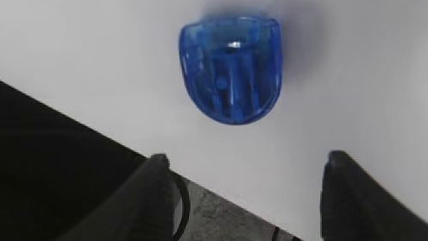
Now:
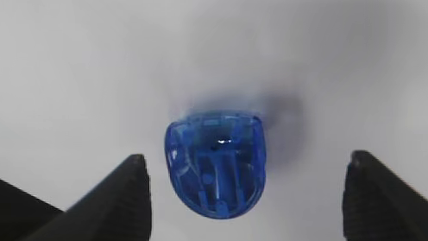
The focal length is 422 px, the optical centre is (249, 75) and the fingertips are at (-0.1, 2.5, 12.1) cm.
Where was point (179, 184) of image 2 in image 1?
[193, 87]
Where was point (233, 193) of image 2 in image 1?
[248, 98]
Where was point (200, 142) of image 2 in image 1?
[215, 43]
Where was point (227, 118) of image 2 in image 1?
[244, 19]
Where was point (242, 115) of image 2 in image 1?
[259, 16]
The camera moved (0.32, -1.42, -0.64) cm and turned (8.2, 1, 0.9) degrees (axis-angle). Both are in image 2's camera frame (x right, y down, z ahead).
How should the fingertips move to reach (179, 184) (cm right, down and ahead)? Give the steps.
Same point in image 1: (193, 87)
Lens distortion: small
With the camera's turn undone = (193, 87) rotated by (-8.2, -1, -0.9) degrees = (185, 149)
Disparity in y = 149 - 184 = -35 px
Pixels from centre = 149 - 75 = 74 px
Depth = (focal length * move down - pixels from centre * move ahead) / disparity = (422 * (-1.42) - 74 * (-0.64)) / (-35) = (-599.24 - (-47.36)) / (-35) = -551.88 / (-35) = 15.8 cm
Right of the camera = (x - centre x) * depth / focal length = (179 - 249) * 15.8 / 422 = -2.6 cm
Down from the camera = (y - centre y) * depth / focal length = (184 - 75) * 15.8 / 422 = 4.1 cm
From the fingertips = (right, down, depth) - fingertips = (-2.6, 4.1, 15.8) - (-0.1, 2.5, 12.1) = (-2.5, 1.6, 3.7) cm
If I closed now, would that point be between the fingertips? no
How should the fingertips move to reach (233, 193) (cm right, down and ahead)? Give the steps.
Same point in image 1: (248, 98)
Lens distortion: small
With the camera's turn undone = (248, 98) rotated by (-8.2, -1, -0.9) degrees = (241, 160)
Disparity in y = 160 - 193 = -33 px
Pixels from centre = 160 - 75 = 85 px
Depth = (focal length * move down - pixels from centre * move ahead) / disparity = (422 * (-1.42) - 85 * (-0.64)) / (-33) = (-599.24 - (-54.4)) / (-33) = -544.84 / (-33) = 16.5 cm
Right of the camera = (x - centre x) * depth / focal length = (233 - 249) * 16.5 / 422 = -0.6 cm
Down from the camera = (y - centre y) * depth / focal length = (193 - 75) * 16.5 / 422 = 4.6 cm
From the fingertips = (right, down, depth) - fingertips = (-0.6, 4.6, 16.5) - (-0.1, 2.5, 12.1) = (-0.5, 2.1, 4.4) cm
If I closed now, would that point be between the fingertips? no
